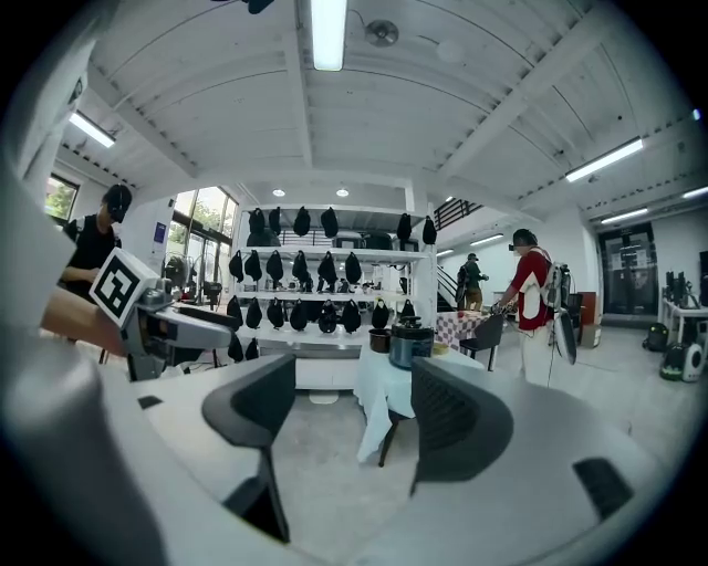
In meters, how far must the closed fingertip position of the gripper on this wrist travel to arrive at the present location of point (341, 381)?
1.682

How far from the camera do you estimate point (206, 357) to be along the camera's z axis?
175.7 cm

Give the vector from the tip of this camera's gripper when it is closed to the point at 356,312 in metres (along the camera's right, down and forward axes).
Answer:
(0.045, 0.240, 1.313)

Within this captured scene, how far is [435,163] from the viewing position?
6.731ft

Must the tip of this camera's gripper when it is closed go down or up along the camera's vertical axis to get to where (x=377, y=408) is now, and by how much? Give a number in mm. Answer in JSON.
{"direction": "down", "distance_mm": 595}

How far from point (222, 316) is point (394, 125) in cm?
233.2

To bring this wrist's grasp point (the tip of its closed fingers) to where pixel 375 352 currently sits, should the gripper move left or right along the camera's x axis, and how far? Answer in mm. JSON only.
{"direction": "right", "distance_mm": 171}

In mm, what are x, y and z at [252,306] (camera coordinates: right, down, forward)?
(-875, 249, 1327)

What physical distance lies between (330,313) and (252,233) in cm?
106.5

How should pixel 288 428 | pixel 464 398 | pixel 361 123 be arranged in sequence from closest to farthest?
1. pixel 464 398
2. pixel 288 428
3. pixel 361 123

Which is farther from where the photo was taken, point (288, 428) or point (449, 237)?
point (449, 237)

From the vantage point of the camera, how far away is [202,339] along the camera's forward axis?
0.142m

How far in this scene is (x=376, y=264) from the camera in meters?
2.184

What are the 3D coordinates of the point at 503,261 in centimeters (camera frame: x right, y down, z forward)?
(425.3, -47.9, 371.7)

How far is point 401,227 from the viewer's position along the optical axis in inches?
60.42

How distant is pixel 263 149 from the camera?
1742 mm

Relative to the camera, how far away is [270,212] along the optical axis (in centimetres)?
138.9

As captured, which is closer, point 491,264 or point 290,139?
point 290,139

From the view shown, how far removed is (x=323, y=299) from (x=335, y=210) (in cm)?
85.4

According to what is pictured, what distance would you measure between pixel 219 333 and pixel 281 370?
14.3cm

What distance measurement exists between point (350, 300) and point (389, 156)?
2.086m

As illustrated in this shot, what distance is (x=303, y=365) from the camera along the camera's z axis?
1747 mm

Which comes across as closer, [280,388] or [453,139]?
[280,388]

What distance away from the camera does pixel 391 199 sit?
3.852 metres

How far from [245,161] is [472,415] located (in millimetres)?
3029

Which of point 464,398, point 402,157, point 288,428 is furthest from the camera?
point 402,157

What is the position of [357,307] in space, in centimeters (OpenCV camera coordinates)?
(4.8, 25.7, 143.5)
